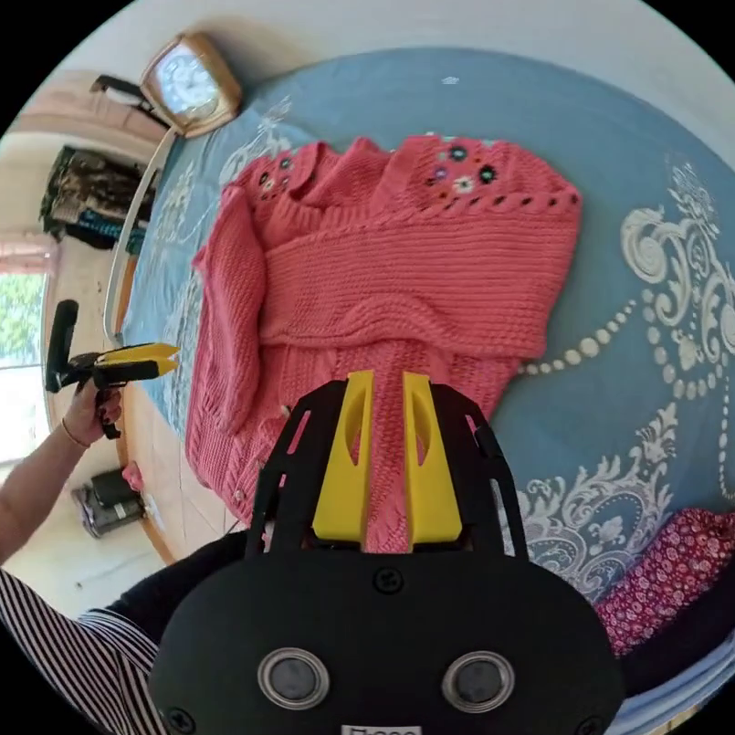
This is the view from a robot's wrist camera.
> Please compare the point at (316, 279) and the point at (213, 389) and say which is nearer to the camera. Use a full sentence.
Out of the point at (316, 279) and the point at (213, 389), closest to the camera is the point at (316, 279).
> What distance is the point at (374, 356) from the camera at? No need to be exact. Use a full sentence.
Seen from the camera, the point at (374, 356) lies at a depth of 271 mm.
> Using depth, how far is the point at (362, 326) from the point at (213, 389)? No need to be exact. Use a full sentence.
The vector from the point at (362, 326) to the point at (213, 389) has a length of 307 mm.
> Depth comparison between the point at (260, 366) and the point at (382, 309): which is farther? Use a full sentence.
Between the point at (382, 309) and the point at (260, 366), the one that lies farther from the camera is the point at (260, 366).
